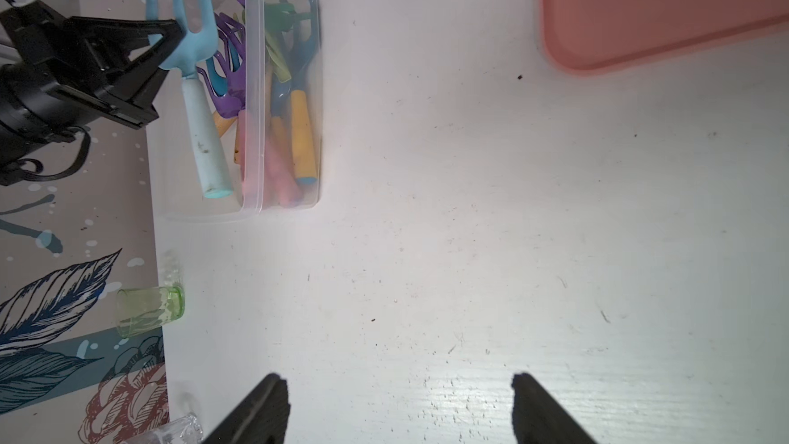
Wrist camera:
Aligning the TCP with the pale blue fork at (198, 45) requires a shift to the left.
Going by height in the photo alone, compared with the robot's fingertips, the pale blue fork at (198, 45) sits higher.
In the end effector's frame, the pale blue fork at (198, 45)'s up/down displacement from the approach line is 3.8 inches up.
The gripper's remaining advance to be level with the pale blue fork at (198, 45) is 10.2 inches.
